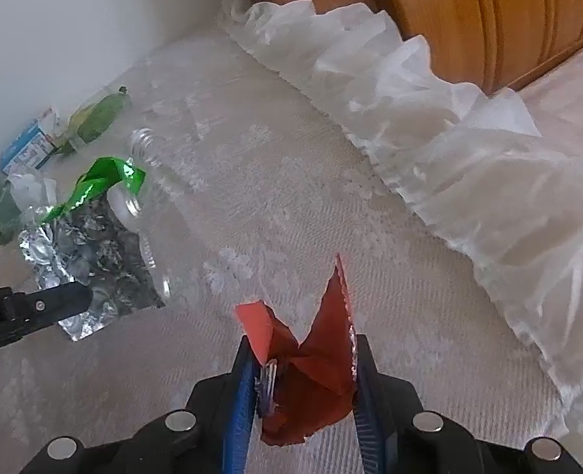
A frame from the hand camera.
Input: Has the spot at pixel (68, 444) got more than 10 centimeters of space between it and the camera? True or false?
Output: false
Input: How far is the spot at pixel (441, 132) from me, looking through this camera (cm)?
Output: The range from the camera to the spot at pixel (441, 132) is 20.7 centimeters.
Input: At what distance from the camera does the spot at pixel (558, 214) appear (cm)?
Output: Seen from the camera, the spot at pixel (558, 214) lies at a depth of 15.0 centimeters.
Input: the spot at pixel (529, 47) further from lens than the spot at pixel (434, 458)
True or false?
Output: true
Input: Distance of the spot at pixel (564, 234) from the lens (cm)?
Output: The range from the camera to the spot at pixel (564, 234) is 14.6 centimeters.
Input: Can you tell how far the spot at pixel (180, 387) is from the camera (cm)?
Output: In this image, the depth of the spot at pixel (180, 387) is roughly 19.5 centimeters.
